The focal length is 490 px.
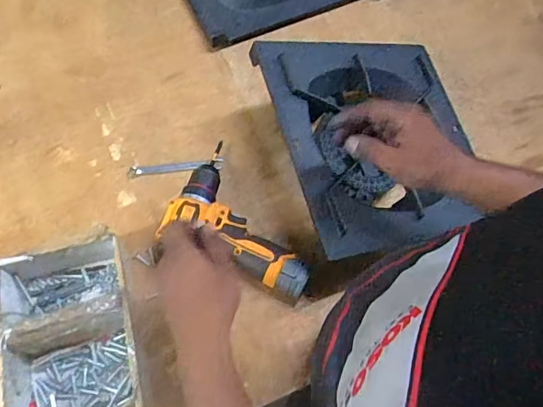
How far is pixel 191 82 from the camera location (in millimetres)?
778

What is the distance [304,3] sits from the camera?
85.1 cm

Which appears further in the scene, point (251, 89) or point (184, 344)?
point (251, 89)

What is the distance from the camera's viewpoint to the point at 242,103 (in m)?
0.78

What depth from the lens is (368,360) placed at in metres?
0.29

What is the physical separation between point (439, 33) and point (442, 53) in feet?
0.13

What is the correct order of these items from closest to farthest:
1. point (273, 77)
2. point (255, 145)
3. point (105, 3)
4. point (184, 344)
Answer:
point (184, 344) < point (273, 77) < point (255, 145) < point (105, 3)

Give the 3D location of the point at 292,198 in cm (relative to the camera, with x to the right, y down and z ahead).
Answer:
(3.2, -0.8, 72.6)

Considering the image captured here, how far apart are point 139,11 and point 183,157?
29.7 cm

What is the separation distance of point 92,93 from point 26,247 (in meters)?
0.26

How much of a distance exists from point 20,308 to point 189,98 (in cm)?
38.3

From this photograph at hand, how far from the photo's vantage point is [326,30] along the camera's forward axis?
0.85 meters

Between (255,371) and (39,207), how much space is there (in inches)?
14.90

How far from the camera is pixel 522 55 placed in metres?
0.83

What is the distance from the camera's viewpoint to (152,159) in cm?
73.6

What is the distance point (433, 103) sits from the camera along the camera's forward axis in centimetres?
72.2

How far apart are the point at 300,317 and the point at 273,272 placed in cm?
8.0

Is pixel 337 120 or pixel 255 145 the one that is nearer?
pixel 337 120

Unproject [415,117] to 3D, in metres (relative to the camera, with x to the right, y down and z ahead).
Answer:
(0.145, -0.086, 0.494)

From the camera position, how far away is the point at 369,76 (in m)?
0.70

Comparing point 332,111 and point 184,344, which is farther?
point 332,111

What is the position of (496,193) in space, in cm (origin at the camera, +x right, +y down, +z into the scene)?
(21.3, -1.0, 46.5)

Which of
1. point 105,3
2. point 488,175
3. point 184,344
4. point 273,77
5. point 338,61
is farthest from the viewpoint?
point 105,3
